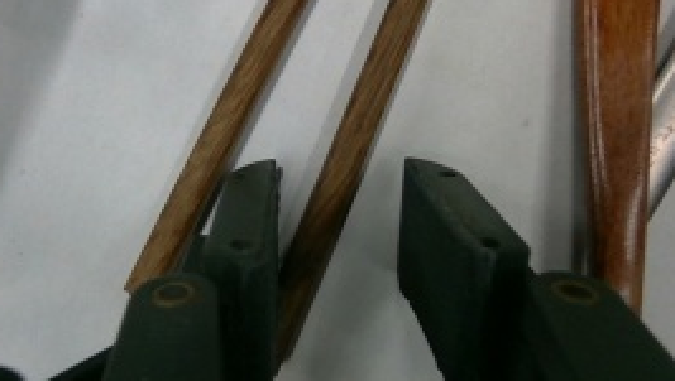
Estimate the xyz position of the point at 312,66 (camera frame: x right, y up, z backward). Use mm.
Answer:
(-5, 25, -109)

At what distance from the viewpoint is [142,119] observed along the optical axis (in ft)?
0.358

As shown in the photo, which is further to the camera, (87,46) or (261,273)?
(87,46)

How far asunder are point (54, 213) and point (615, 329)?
10.1 centimetres

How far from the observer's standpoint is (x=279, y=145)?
11.0 cm

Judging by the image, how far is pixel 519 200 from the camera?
0.367ft

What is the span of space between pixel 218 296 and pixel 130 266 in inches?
2.03

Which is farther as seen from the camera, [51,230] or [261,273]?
[51,230]

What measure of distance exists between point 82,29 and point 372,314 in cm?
8.3

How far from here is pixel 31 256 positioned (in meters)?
0.110

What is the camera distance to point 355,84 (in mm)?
110

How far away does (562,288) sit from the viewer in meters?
0.073

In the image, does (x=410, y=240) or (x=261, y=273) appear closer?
(x=261, y=273)

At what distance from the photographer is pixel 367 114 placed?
107mm

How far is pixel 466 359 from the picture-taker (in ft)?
0.251

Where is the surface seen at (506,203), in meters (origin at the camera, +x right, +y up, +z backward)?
(0.033, -0.002, -0.112)

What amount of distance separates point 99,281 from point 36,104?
0.039 meters

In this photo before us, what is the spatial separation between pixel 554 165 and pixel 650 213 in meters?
0.020

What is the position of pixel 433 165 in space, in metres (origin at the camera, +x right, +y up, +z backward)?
(0.018, 0.005, -0.105)

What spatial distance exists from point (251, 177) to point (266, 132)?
0.050 ft

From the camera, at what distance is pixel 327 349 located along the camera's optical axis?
11.3cm
